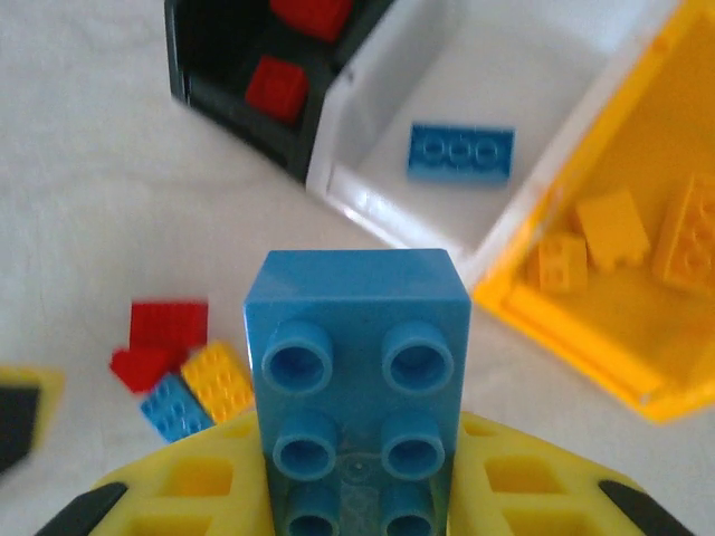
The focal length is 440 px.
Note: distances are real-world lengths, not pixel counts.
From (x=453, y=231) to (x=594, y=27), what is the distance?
5.63 inches

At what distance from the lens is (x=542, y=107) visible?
0.290m

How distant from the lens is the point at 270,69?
0.986 ft

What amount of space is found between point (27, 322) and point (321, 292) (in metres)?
0.365

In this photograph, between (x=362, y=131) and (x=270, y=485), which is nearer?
(x=270, y=485)

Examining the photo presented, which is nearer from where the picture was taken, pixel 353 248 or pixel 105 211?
pixel 353 248

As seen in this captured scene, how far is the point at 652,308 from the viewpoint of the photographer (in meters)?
0.263

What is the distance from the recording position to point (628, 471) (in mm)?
256

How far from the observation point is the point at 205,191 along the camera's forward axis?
0.323m

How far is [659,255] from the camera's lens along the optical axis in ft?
0.842

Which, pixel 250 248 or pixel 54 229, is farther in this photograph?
pixel 54 229

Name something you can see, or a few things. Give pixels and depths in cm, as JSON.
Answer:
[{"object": "joined glossy plastic bins", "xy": [504, 78], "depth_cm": 29.7}, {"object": "studded blue plastic brick", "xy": [354, 336], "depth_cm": 6.4}]

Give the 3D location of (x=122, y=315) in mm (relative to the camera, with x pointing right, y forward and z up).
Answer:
(-169, 321, -34)

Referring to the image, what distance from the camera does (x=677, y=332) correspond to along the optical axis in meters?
0.256

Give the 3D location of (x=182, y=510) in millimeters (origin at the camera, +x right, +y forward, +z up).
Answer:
(-22, 57, -32)

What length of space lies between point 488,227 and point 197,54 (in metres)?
0.225

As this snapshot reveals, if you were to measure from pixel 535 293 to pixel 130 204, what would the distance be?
29.1 cm

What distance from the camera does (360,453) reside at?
0.238 ft
